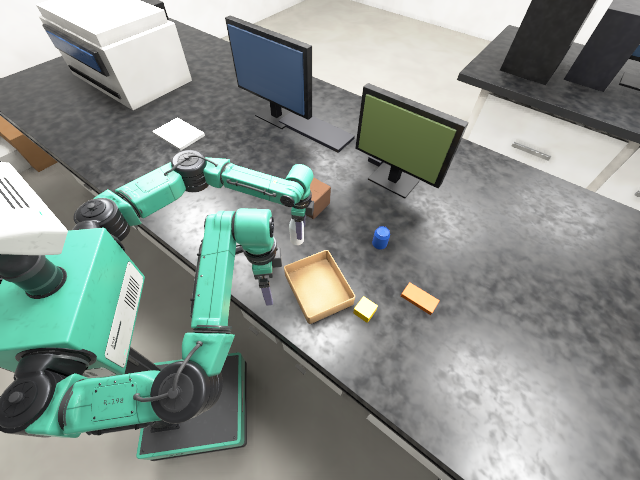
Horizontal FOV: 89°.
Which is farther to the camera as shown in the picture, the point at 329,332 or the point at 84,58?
the point at 84,58

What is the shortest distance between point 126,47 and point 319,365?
1794 millimetres

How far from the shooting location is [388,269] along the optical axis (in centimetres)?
124.5

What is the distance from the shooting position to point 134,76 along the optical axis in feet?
5.729

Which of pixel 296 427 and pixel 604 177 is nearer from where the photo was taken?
pixel 296 427

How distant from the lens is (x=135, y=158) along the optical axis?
159.4 centimetres

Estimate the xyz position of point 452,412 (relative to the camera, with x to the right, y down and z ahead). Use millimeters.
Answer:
(391, 509, 958)

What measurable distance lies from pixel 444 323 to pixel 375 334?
0.807 feet

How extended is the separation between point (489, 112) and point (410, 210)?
1.438m

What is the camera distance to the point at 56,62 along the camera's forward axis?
2.138m

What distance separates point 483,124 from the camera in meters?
2.399

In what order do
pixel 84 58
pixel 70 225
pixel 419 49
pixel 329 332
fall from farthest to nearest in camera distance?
pixel 419 49, pixel 70 225, pixel 84 58, pixel 329 332

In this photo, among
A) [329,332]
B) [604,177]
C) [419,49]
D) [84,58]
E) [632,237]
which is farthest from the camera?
[419,49]

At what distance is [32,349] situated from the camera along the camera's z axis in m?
0.541

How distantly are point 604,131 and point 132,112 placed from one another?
2.694 m

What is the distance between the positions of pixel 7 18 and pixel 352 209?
336.9cm

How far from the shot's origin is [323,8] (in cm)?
490.4

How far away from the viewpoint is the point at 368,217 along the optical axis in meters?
1.397

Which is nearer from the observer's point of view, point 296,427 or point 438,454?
point 438,454

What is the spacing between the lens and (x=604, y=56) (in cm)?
193.0

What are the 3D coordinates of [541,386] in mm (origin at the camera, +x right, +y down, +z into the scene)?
(685, 453, 1005)

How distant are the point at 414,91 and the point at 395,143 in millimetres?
2644

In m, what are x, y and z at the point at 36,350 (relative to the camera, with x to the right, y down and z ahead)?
(-0.476, 0.185, 0.545)
